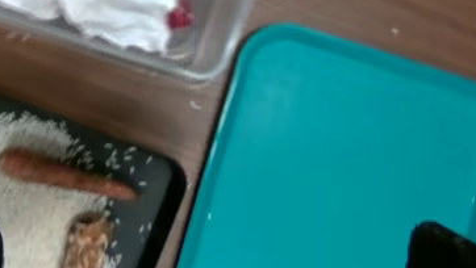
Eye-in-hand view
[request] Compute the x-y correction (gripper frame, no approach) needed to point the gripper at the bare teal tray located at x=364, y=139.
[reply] 15.9 cm to the right; 16.4 cm down.
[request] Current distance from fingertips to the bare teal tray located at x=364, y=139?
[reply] 37.1 cm.
